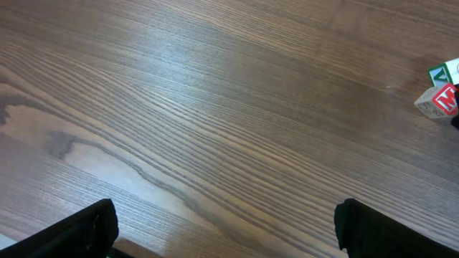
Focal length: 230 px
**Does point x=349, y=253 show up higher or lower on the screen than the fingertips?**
Lower.

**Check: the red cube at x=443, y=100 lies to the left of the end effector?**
No.

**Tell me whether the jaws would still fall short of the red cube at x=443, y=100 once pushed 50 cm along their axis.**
No.

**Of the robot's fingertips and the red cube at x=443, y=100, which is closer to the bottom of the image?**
The robot's fingertips.

